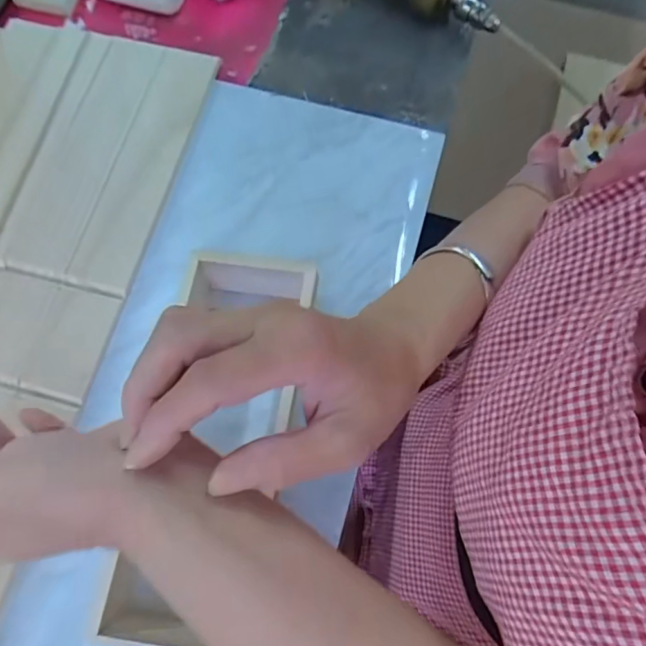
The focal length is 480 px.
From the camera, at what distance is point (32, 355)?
39.8cm

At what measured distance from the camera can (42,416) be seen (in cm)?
27.1

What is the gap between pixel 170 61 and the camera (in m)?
0.50

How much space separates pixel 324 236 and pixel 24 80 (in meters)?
0.37

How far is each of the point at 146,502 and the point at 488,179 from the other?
92.4 centimetres

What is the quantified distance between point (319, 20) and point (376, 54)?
0.275ft

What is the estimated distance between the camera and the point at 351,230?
0.46 meters

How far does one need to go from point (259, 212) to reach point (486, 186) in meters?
0.64

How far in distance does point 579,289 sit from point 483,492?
9.9cm

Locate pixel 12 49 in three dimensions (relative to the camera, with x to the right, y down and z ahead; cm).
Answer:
(-32.3, -28.1, 49.8)

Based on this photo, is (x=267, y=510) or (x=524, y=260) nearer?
(x=267, y=510)

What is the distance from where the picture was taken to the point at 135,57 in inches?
19.92

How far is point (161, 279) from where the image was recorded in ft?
1.42

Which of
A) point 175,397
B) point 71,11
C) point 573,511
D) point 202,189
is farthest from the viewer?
point 71,11

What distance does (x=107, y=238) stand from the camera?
446mm

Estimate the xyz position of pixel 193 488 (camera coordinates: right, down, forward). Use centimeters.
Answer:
(-5.6, 7.0, 19.8)

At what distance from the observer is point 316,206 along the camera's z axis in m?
0.47

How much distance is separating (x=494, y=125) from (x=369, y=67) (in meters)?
0.43

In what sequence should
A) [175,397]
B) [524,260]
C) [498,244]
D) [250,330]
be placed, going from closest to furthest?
[175,397]
[250,330]
[524,260]
[498,244]

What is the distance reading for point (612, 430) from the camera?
15.3 cm

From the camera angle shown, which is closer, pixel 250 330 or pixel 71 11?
pixel 250 330

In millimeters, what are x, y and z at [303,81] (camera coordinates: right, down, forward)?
(-24, -255, 531)
